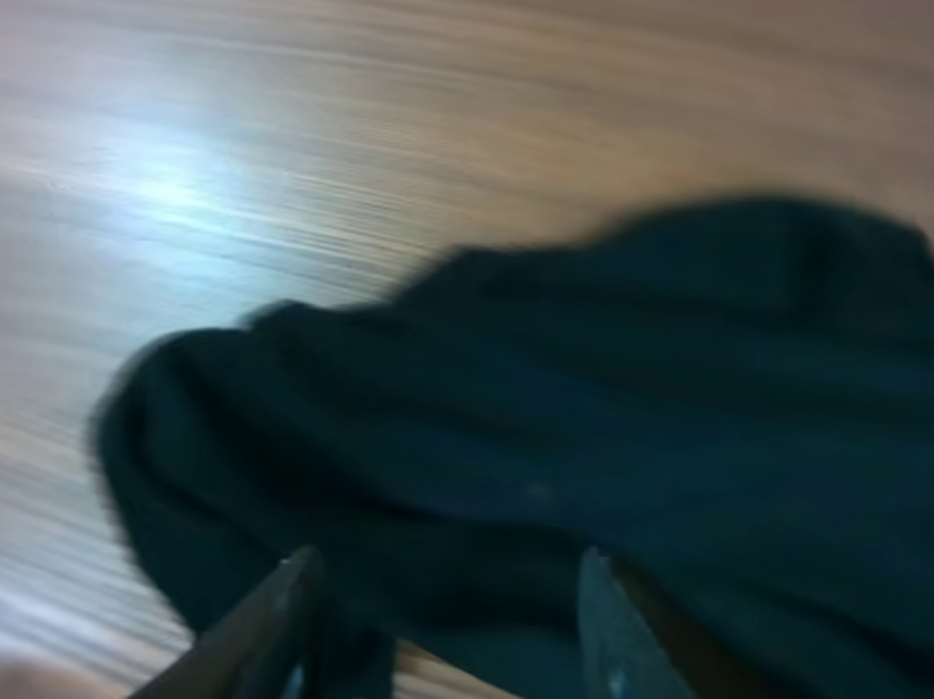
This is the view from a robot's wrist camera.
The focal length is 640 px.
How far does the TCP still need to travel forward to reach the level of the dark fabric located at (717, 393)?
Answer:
I'd say 17.3 cm.
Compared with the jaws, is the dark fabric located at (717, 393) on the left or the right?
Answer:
The answer is right.
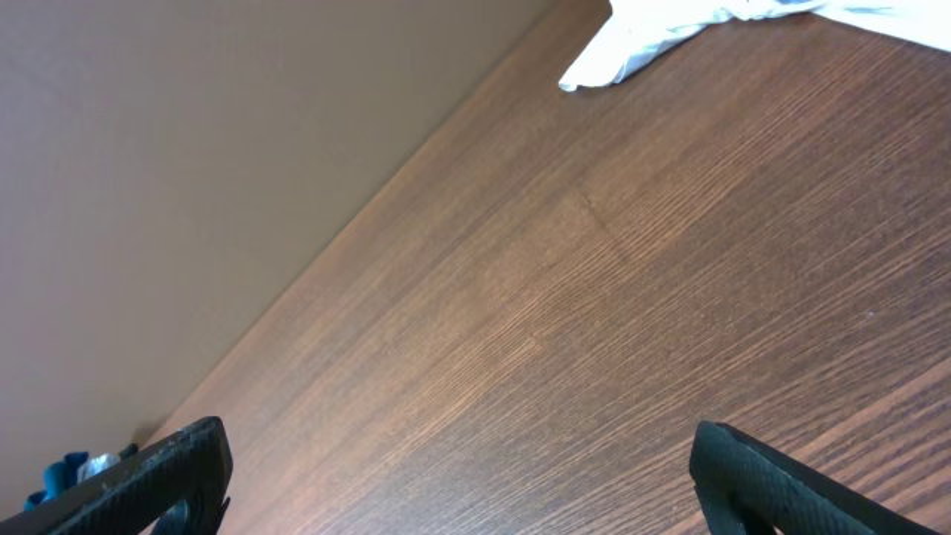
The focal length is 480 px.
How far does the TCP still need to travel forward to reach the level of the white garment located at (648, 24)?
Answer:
I'd say 34.7 cm.
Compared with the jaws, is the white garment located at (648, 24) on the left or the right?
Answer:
The answer is right.
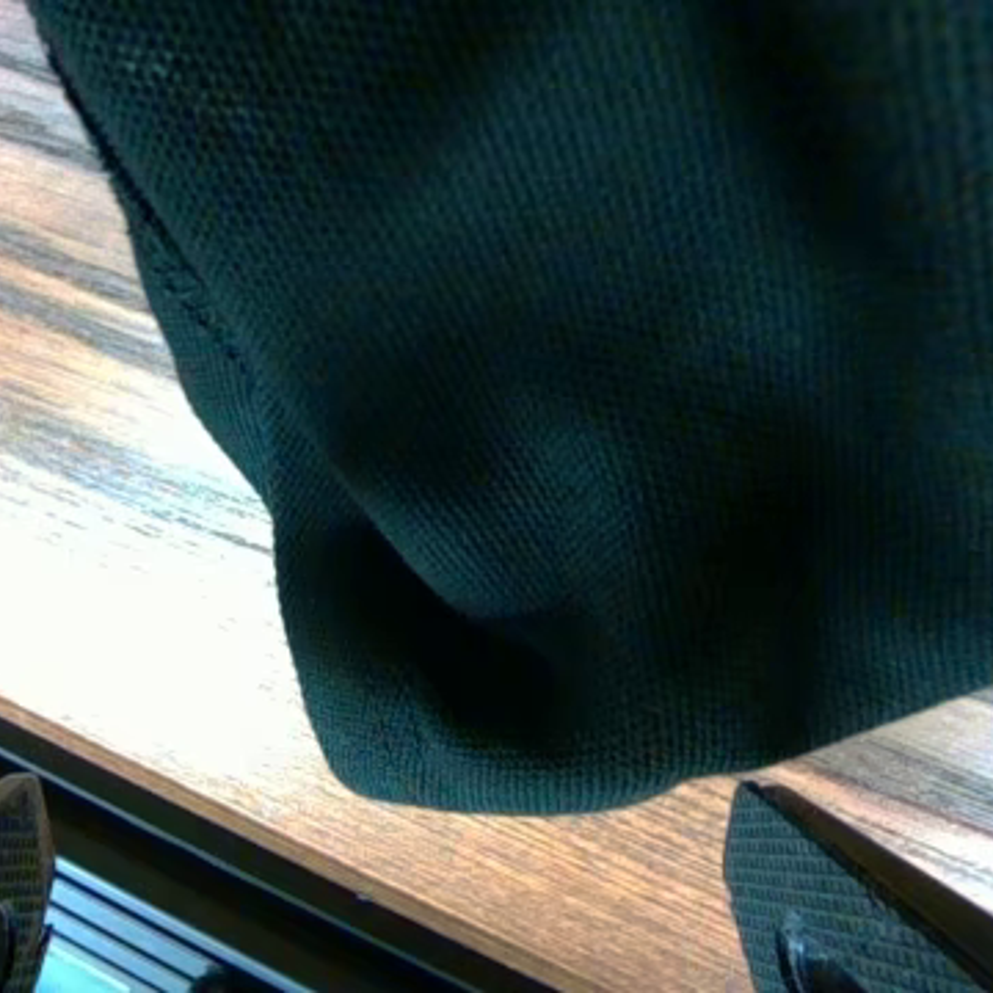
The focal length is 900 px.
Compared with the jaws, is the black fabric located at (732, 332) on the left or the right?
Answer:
The answer is right.
